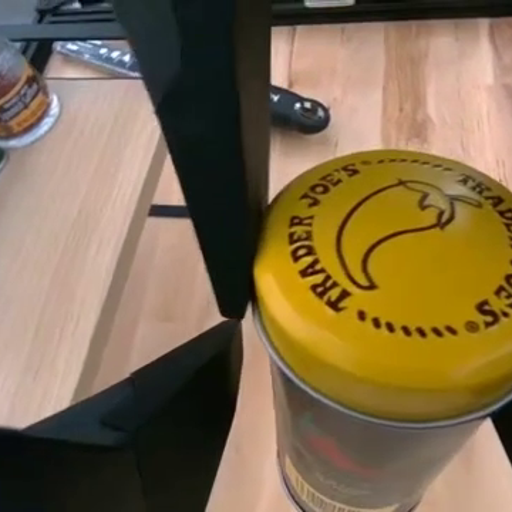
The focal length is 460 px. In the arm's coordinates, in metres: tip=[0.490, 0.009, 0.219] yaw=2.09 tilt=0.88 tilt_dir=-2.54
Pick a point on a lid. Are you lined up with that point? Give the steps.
Lid: at (410, 282)
Spot straight below the gripper: (363, 341)
Error right in the image ≈ 0.007 m
Error up in the image ≈ -0.010 m (measured in the arm's xy plane; from this camera angle, the point appears above the landing spot)
Image right, in the arm's axes = (cos(yaw), sin(yaw)) = (cos(2.09), sin(2.09)) = (-0.496, 0.868)
Image up, in the arm's axes = (-sin(yaw), cos(yaw)) = (-0.868, -0.496)
Move = error right × image right + error up × image up = 0.007 × (-0.496, 0.868) + (-0.010) × (-0.868, -0.496) = (0.005, 0.011) m
Target = tip + move = (0.490, 0.009) + (0.005, 0.011) = (0.495, 0.020) m
Length of the move = √(0.005² + 0.011²) = 0.012 m
Lined up (within 0.02 m)? 0.012 < 0.02, so yes
